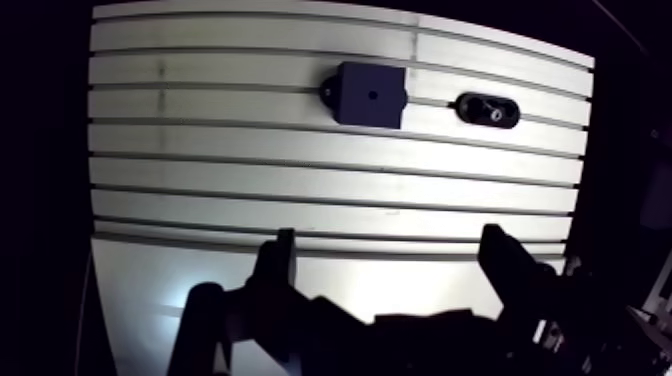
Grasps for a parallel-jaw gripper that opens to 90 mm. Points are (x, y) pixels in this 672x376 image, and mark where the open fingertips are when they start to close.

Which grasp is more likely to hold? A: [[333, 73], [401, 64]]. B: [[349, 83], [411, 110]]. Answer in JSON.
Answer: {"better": "A", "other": "finger_hits_object"}

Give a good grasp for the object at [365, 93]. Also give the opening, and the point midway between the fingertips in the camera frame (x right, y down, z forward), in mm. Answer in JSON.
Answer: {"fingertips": [[367, 129], [373, 61]], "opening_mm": 86, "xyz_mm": [61, -119, 464]}

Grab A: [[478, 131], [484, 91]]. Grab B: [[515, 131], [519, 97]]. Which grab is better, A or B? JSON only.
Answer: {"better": "A", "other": "slips"}

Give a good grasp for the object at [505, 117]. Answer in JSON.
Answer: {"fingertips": [[492, 130], [494, 95]]}

